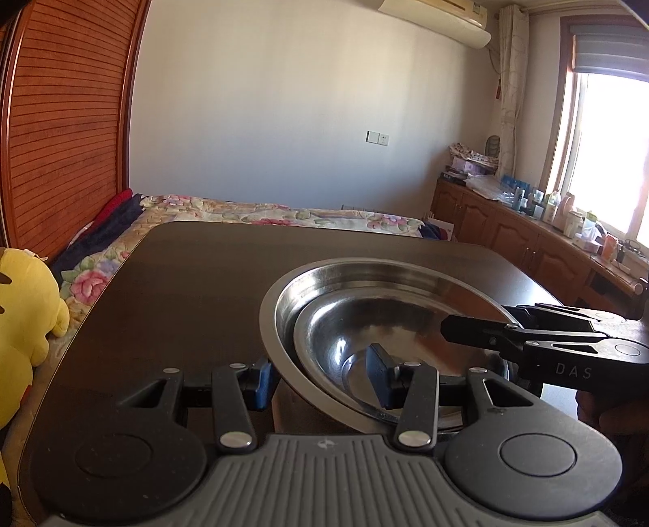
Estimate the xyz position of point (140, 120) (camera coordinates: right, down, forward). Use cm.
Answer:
(-130.0, -113.3, 158.4)

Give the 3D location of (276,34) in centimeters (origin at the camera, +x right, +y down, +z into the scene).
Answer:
(-34.1, -166.3, 149.8)

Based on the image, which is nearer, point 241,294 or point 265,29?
point 241,294

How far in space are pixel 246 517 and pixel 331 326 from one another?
0.517 feet

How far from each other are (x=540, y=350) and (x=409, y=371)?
0.319 feet

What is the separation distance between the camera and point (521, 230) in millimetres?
1414

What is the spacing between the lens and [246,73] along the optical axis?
5.274ft

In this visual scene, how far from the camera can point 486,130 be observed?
81.22 inches

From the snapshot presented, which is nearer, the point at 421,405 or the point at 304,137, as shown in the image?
the point at 421,405

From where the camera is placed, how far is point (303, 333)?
163mm

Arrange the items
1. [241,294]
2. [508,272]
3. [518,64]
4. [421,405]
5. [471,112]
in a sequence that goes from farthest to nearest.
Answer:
1. [471,112]
2. [518,64]
3. [508,272]
4. [241,294]
5. [421,405]

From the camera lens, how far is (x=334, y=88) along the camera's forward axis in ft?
5.819

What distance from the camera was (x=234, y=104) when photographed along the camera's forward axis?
170.2 centimetres

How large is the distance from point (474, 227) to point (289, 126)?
4.655 ft

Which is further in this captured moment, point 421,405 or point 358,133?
point 358,133

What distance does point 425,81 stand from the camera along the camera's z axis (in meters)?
1.820

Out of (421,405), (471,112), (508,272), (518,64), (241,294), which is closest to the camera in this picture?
(421,405)

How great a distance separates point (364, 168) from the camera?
210.2cm

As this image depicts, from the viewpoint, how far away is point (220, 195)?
1992mm

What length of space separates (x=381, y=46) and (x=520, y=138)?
120.6 centimetres

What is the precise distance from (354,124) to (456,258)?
1.779 metres

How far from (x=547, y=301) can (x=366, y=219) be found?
3.669 ft

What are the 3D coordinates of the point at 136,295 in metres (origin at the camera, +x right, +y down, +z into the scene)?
(-0.195, 0.013, 0.265)
